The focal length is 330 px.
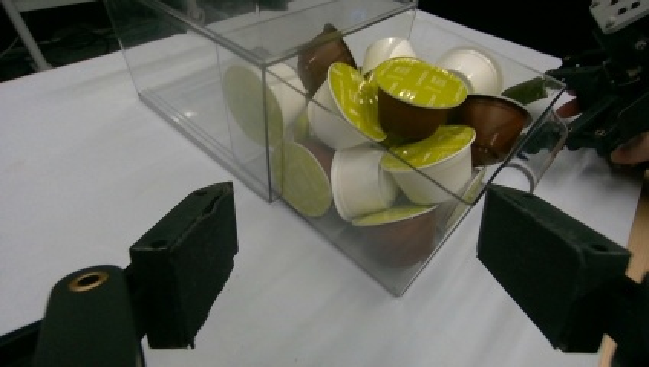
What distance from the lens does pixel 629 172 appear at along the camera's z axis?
298 millimetres

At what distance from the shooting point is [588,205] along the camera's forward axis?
0.269 m

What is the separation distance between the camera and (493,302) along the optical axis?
0.213 metres

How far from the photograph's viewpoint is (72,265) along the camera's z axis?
20.8 centimetres

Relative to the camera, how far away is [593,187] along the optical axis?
28.3 cm
